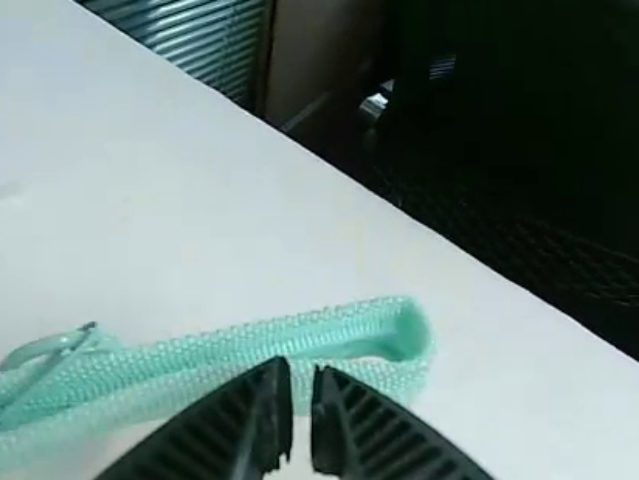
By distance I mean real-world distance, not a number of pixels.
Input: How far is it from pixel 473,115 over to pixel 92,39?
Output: Estimated: 37.5cm.
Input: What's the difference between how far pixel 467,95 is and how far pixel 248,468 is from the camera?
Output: Looks like 62.0cm.
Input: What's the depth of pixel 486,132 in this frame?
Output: The depth is 72.8cm.
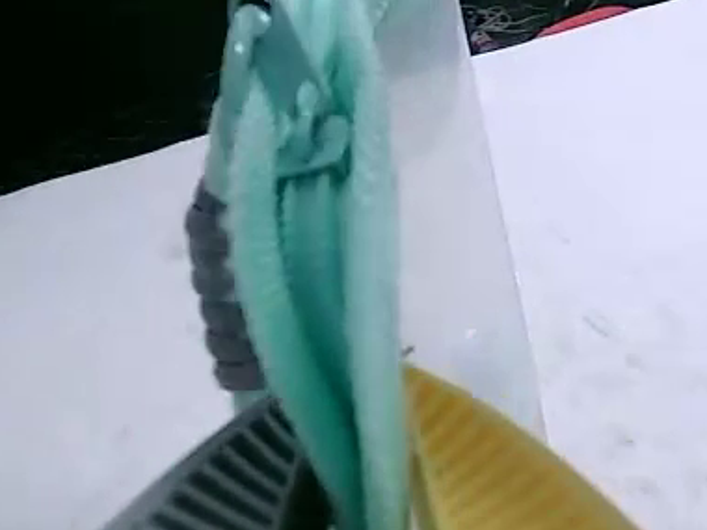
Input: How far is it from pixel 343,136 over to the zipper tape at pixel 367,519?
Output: Estimated: 5.1cm.
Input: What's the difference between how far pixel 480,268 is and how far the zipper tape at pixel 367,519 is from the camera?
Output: Looks like 29.5cm.
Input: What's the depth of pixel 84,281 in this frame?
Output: The depth is 42.8cm.
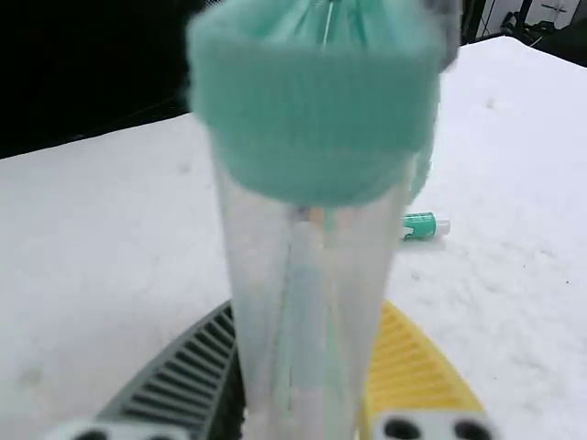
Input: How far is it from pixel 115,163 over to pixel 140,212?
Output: Estimated: 9.1cm.
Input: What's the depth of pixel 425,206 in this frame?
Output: The depth is 36.5cm.
